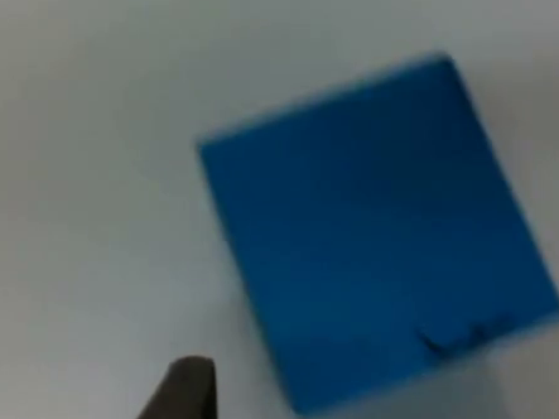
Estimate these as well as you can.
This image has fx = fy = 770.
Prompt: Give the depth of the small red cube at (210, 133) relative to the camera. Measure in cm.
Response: I can't find the small red cube in this picture.

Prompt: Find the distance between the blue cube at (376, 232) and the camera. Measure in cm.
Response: ~12.8 cm

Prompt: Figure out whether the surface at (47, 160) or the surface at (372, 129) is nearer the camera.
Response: the surface at (372, 129)

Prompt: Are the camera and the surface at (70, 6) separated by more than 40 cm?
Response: no

